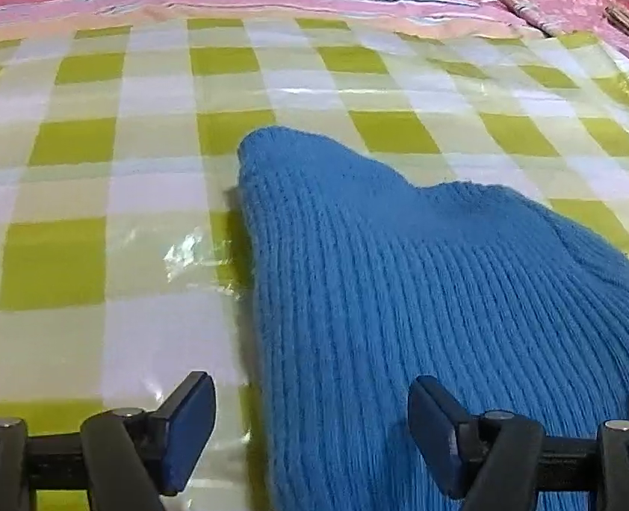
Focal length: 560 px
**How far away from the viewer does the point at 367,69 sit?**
About 447 mm

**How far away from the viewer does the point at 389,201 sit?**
About 258 mm

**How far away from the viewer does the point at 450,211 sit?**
About 267 mm

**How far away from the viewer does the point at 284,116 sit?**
About 380 mm

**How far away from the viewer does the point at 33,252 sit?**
About 257 mm

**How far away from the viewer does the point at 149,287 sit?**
About 254 mm

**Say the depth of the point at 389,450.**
About 162 mm

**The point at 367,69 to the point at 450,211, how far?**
About 226 mm

